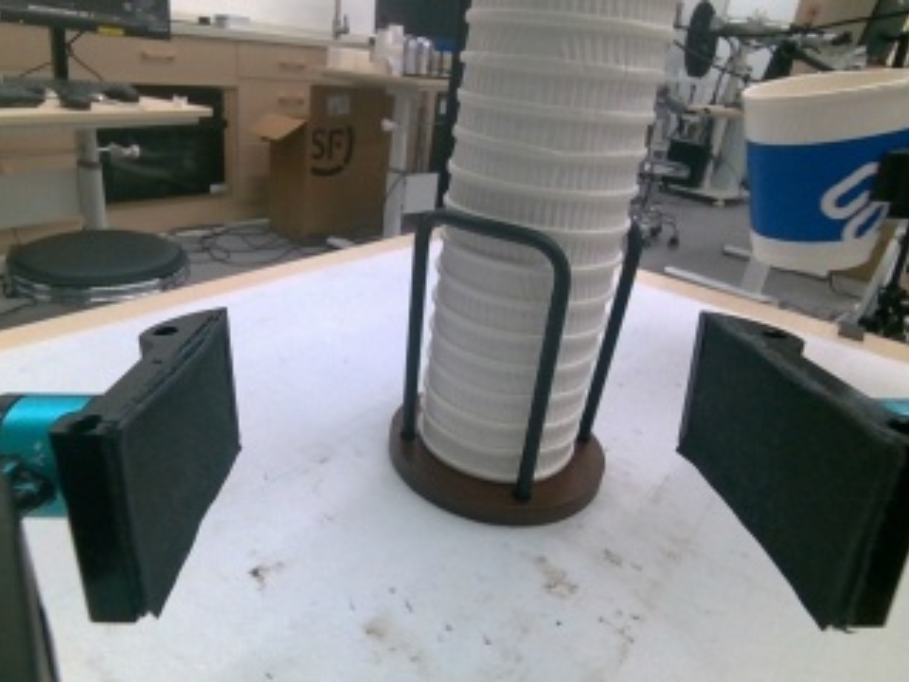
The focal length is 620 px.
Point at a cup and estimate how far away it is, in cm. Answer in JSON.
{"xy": [828, 120], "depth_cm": 29.2}
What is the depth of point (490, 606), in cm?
22.6
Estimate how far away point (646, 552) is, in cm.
26.0
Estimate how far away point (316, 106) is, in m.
2.457
